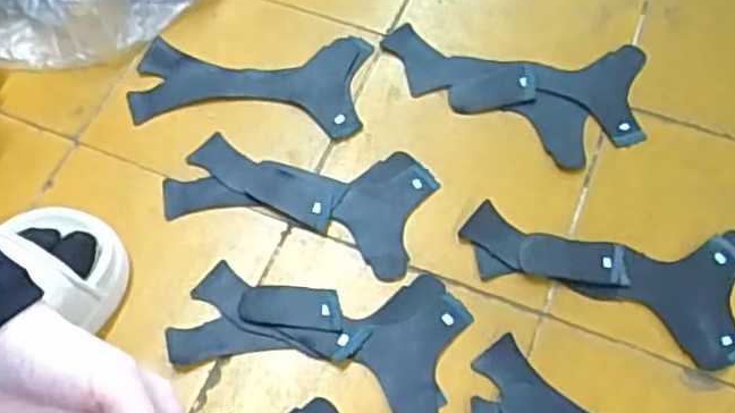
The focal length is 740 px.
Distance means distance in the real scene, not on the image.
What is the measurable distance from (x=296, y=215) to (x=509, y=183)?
0.167 metres

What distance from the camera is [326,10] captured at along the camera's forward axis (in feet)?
2.162

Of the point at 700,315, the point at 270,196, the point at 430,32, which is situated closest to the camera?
the point at 700,315

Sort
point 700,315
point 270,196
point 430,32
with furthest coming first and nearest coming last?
point 430,32 > point 270,196 > point 700,315

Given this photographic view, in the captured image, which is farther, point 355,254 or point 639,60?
point 639,60

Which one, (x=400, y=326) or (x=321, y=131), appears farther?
(x=321, y=131)

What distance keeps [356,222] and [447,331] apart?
0.357ft

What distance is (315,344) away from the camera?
1.712 ft

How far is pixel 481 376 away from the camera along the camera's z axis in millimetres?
508

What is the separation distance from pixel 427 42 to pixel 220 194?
22.0 centimetres

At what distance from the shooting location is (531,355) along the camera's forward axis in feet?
1.684

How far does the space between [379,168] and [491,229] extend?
10.1 cm

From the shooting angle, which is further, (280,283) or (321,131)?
(321,131)

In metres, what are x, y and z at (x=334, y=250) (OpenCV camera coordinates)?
(-0.025, 0.033, 0.559)

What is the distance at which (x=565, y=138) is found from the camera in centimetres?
58.9

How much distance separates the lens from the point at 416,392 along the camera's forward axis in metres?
0.507

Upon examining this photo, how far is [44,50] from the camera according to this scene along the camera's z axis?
648mm

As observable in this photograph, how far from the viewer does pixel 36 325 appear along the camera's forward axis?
1.089 feet

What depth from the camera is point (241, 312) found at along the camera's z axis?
21.14 inches

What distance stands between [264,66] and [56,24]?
176mm

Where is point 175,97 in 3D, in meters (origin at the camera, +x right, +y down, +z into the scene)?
(-0.164, -0.093, 0.629)

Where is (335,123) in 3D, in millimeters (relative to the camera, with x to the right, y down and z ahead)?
(-27, -69, 607)

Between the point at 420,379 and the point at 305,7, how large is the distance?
13.64 inches
